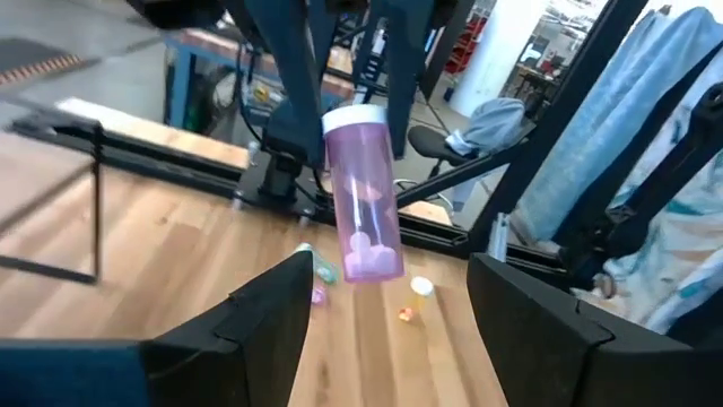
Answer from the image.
Question: Left/right offset of the round white cap @ (357, 113) with respect to the end effector? Answer in cm.
Answer: left: 1.3

Question: What's the approach-axis offset to the round white cap @ (357, 113) from the fingertips? Answer in cm.
Answer: 5.0

Question: Should the gripper go up or down in the onboard camera view so it's aimed squarely at the round white cap @ (357, 113)?
Answer: up

